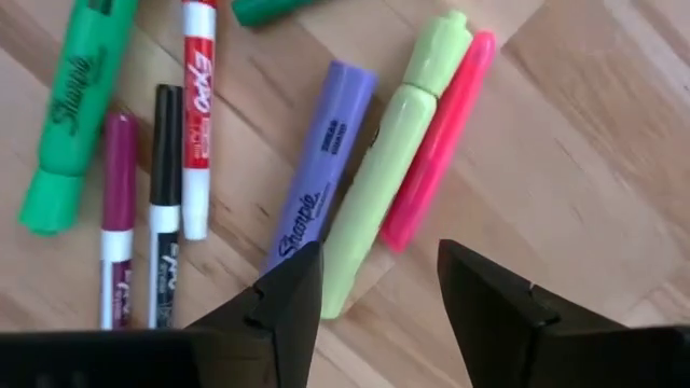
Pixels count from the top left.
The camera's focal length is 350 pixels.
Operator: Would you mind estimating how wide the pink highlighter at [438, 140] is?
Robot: 0.012 meters
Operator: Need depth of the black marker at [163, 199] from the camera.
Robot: The camera is 0.136 meters from the black marker at [163, 199].
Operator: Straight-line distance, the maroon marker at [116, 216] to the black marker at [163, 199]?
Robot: My estimate is 0.021 meters.
